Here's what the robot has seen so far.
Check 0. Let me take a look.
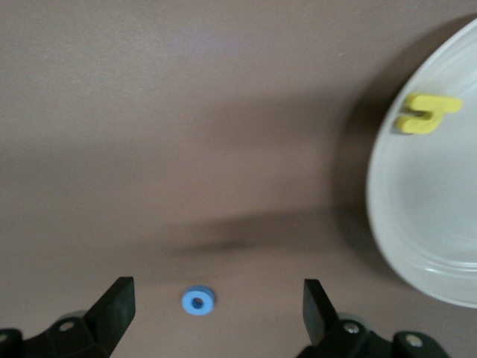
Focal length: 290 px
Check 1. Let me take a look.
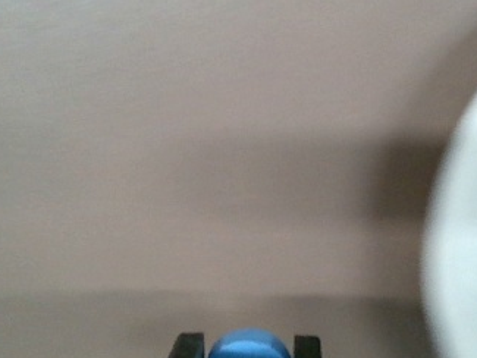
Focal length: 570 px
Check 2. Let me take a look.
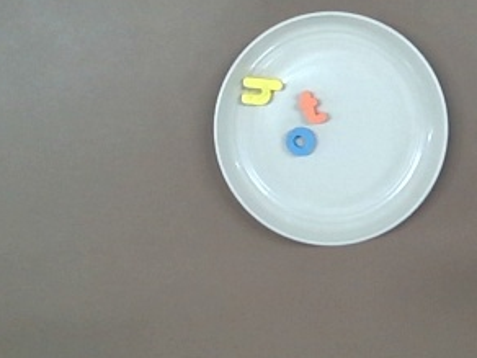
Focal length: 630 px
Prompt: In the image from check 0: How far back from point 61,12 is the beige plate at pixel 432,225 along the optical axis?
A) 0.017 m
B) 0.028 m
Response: B)

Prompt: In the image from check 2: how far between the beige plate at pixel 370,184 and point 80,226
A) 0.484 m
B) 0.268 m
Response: B)

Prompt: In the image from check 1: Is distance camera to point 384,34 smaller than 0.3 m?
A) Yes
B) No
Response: A)

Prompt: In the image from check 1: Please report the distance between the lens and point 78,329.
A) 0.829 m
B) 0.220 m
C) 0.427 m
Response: B)

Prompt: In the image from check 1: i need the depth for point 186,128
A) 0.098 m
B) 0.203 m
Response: B)

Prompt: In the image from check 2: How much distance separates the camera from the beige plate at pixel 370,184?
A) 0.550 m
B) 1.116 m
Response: A)

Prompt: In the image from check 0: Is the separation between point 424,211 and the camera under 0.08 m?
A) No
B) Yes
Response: A)

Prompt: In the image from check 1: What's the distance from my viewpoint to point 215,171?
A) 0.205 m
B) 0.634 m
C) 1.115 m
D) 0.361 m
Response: A)

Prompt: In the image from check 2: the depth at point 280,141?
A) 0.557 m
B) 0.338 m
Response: A)

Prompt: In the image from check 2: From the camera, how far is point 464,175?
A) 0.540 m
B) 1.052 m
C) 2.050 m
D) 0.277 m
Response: A)

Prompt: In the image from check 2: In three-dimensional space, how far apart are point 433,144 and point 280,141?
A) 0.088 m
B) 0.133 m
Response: B)

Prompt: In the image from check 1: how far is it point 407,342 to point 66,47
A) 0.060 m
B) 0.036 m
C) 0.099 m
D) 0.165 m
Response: D)

